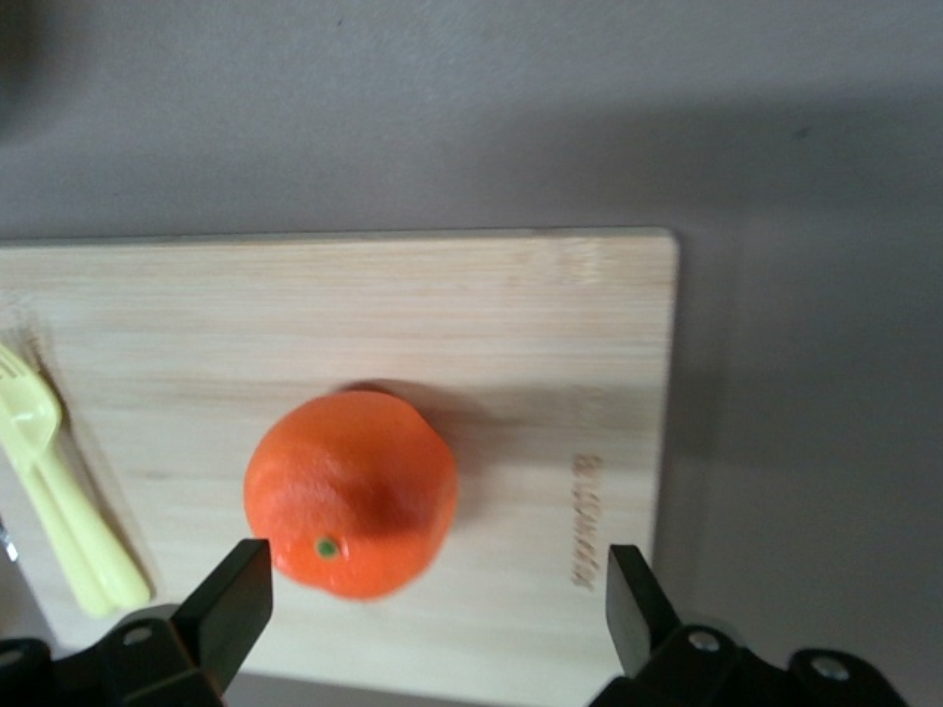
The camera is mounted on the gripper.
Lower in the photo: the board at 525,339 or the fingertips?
The fingertips.
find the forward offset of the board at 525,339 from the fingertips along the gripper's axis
4.8 cm.
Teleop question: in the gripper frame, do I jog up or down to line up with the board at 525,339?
Up.
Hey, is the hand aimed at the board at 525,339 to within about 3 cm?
no
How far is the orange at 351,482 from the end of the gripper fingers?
roughly 4.0 cm
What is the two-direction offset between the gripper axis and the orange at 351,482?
Left 2.9 cm / up 2.2 cm.
